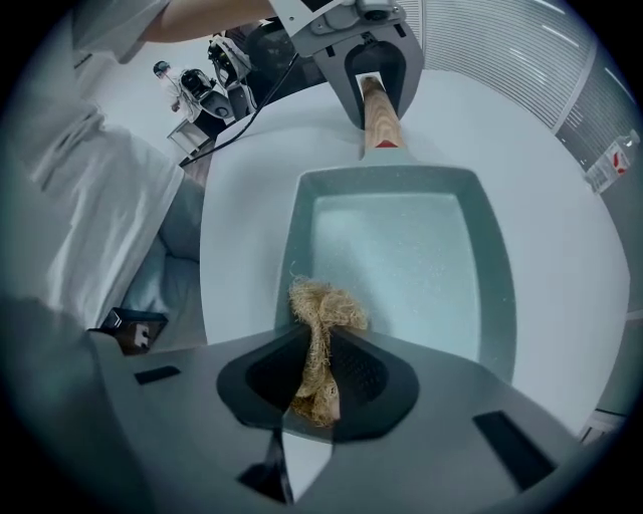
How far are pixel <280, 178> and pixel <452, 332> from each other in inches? 9.5 inches
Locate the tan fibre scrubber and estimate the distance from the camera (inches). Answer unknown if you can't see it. <324, 309>, 4.2 inches
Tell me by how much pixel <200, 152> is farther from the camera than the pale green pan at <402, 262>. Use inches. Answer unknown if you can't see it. 71.0 inches
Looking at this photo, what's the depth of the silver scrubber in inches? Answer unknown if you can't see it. unknown
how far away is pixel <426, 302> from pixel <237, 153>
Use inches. 14.5 inches
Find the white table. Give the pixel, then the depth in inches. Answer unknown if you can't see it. <241, 222>, 6.9 inches
